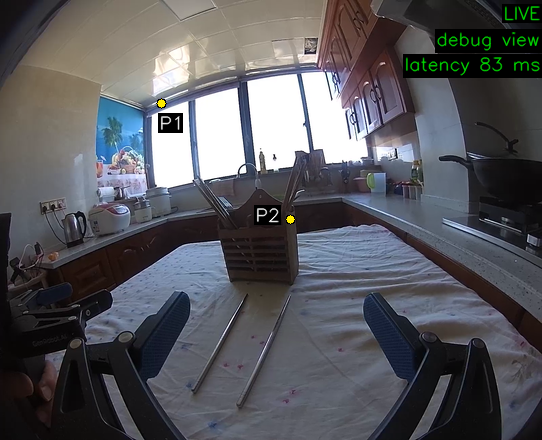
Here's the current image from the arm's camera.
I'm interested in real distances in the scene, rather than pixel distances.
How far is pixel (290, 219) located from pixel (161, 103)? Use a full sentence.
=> A string stretched from pixel (290, 219) to pixel (161, 103) would measure 9.2 ft.
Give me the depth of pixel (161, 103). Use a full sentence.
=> The distance between the lens and pixel (161, 103) is 6.7 ft.
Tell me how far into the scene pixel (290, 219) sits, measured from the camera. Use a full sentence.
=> In camera coordinates, pixel (290, 219) has a depth of 1.3 ft.
